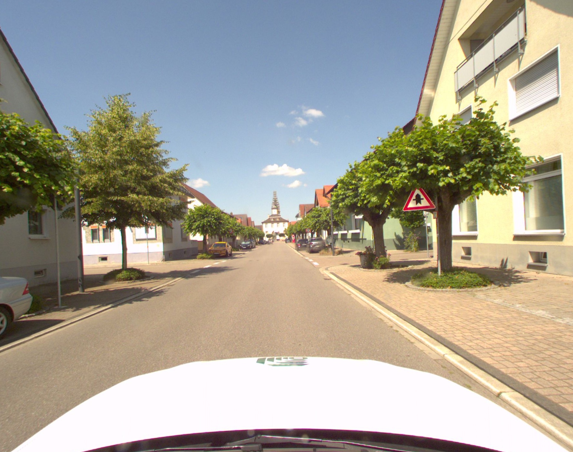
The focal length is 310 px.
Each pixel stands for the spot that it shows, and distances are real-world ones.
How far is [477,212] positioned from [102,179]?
14822 millimetres

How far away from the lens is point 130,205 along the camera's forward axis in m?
13.4

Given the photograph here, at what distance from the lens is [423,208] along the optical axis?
855 cm

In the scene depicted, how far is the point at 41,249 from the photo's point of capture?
1303cm

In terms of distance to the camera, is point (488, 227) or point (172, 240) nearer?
point (488, 227)

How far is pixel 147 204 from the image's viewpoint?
12.5m

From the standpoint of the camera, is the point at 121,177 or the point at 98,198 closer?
the point at 121,177

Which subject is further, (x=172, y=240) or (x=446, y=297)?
(x=172, y=240)

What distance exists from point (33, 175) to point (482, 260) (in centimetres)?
1445

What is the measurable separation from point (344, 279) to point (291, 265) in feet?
21.7

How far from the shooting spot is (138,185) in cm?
1319

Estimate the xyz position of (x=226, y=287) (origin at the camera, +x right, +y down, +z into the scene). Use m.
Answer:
(-2.05, 2.05, 10.47)

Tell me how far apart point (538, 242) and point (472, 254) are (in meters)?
3.27

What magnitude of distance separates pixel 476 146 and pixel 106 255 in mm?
28829

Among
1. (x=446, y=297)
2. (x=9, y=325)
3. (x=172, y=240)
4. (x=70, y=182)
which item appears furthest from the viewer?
(x=172, y=240)

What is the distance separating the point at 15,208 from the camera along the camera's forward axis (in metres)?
7.86

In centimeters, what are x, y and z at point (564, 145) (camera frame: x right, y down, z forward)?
(738, -210, 867)

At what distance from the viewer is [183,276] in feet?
48.4

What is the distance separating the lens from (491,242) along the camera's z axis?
11.6 metres

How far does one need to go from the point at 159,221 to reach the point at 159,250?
45.1ft

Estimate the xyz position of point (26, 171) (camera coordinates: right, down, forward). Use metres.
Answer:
(-6.12, -1.26, 7.26)

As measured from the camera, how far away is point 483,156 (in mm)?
7170

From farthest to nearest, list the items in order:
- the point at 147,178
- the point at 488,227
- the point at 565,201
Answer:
the point at 147,178, the point at 488,227, the point at 565,201
